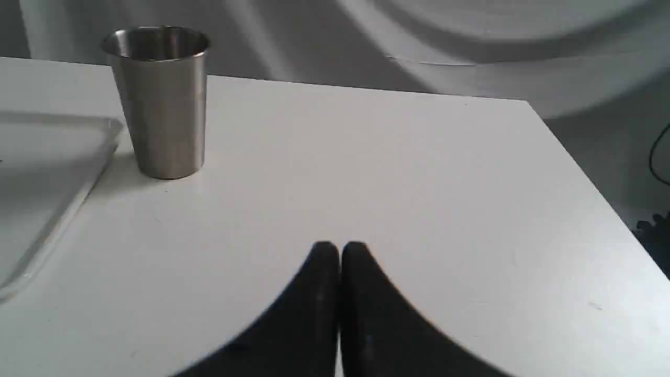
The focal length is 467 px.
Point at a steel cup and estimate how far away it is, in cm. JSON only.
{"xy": [158, 102], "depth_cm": 39.4}
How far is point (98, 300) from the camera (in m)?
0.315
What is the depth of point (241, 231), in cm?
39.2
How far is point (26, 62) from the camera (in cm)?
60.6
